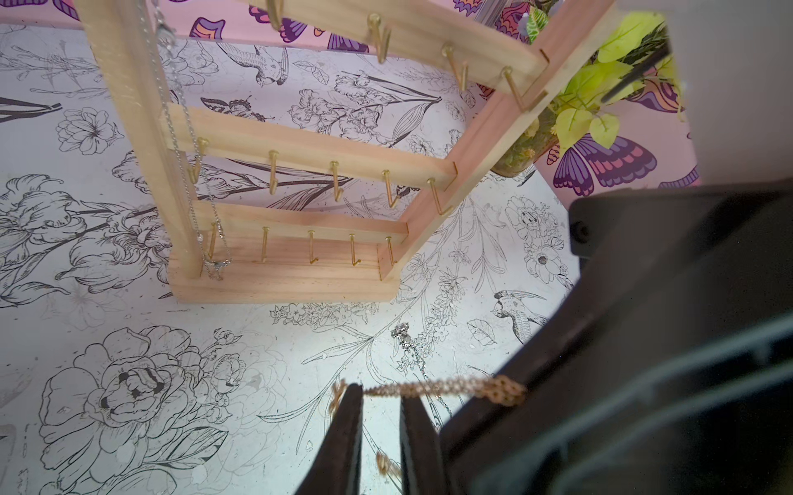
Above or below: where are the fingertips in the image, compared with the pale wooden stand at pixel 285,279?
Below.

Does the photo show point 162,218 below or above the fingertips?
Above.

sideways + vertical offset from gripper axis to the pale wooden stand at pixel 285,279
108 mm to the left, 84 mm down.

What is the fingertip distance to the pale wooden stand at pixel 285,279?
237 mm.

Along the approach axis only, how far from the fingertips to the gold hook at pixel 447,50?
106 mm.

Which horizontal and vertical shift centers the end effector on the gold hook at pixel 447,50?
33 mm to the right, 106 mm up.

